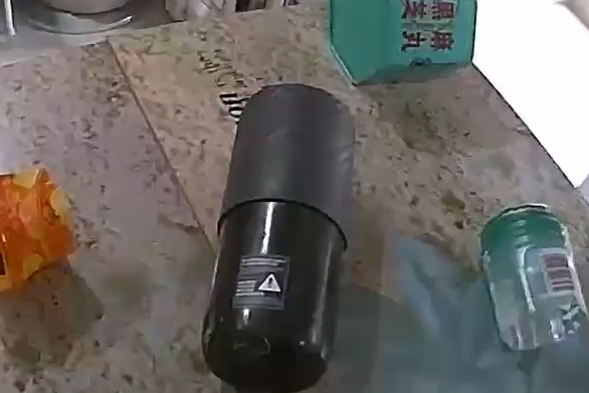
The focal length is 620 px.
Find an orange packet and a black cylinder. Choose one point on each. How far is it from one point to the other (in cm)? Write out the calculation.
Orange packet: pixel (7, 237), depth ≈ 30.2 cm
Black cylinder: pixel (279, 240), depth ≈ 31.0 cm
Gap in the image plane ≈ 14.1 cm
Depth gap = 31.0 − 30.2 = 0.8 cm
Straight-line distance = √(gap in the image plane² + depth gap²) = √(14.1² + 0.8²) = 14.1 cm
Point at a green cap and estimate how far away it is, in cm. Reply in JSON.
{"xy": [525, 231], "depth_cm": 36.3}
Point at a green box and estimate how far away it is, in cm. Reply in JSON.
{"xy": [404, 19], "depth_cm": 41.7}
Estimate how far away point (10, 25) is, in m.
1.495
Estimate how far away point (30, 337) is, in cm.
33.4
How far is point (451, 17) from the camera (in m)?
0.429
